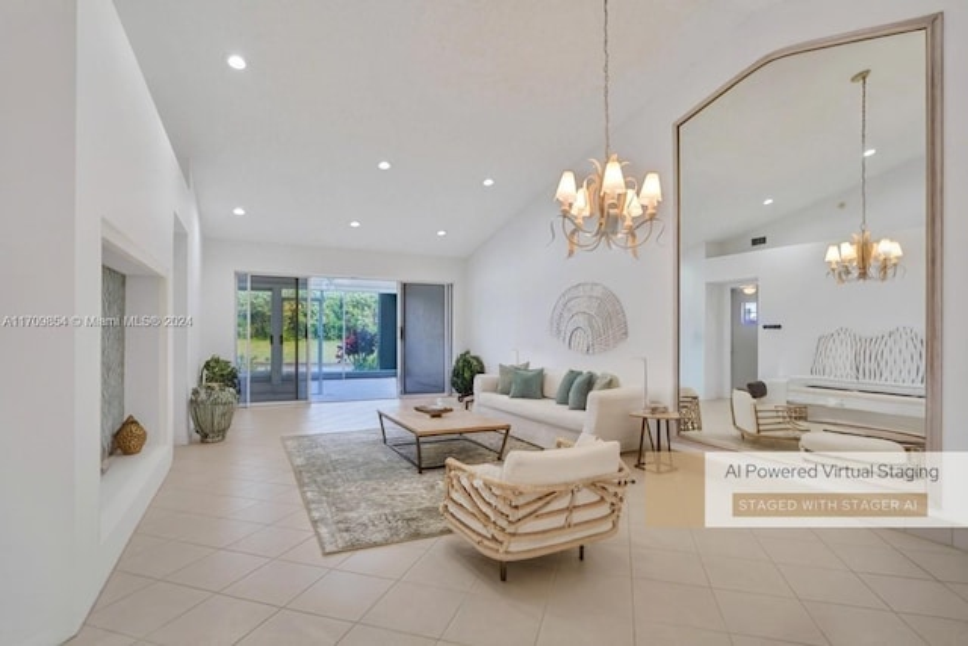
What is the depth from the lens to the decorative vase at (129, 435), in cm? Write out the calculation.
Opposite edges: (138, 420), (116, 452)
Real span across the line of sight ≈ 31.4 cm
Span in pixels = √((138 − 116)² + (452 − 420)²) = 39 px
Focal length ≈ 490 px
Distance = focal length × real span ÷ span in pixels = 490 × 31.4 ÷ 39 = 394.5 cm
